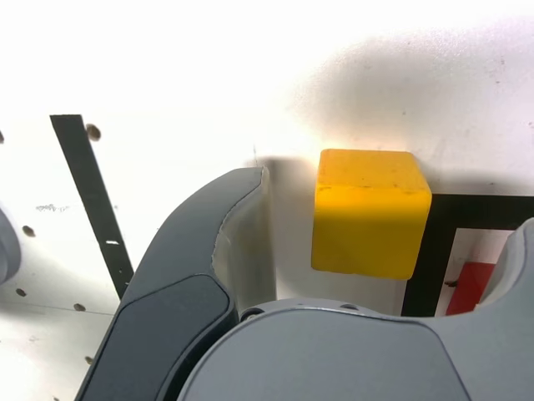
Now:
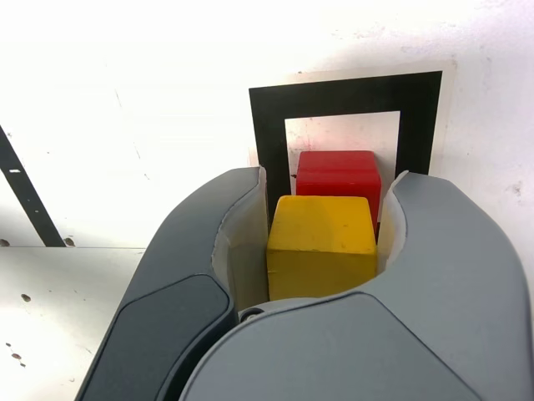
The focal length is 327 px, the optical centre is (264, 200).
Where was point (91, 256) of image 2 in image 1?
hidden
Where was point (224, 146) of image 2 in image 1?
hidden
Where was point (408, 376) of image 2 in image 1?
on the gripper
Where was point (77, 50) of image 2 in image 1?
[223, 132]
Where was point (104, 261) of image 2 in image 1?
hidden
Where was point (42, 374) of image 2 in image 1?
out of view
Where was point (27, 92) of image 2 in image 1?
[149, 168]
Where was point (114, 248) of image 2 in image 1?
hidden
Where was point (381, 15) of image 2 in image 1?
out of view
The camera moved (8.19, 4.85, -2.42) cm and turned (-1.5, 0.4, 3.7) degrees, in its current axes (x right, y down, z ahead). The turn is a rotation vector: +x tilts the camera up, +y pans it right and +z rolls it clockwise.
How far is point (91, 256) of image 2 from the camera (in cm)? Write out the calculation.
Same point in image 1: hidden, so can't triangulate
Depth: about 26.4 cm
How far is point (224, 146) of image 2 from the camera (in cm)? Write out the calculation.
Same point in image 1: hidden, so can't triangulate
Depth: about 19.7 cm
